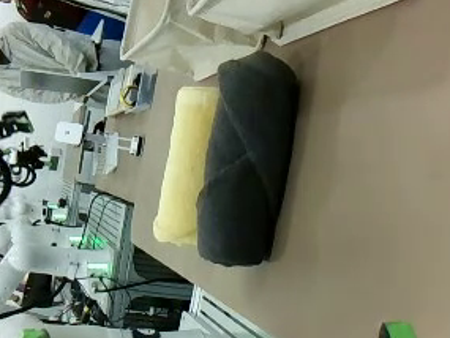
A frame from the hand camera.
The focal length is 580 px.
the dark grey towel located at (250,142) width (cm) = 8
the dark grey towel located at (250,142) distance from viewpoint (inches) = 22
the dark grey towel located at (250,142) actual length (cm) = 22
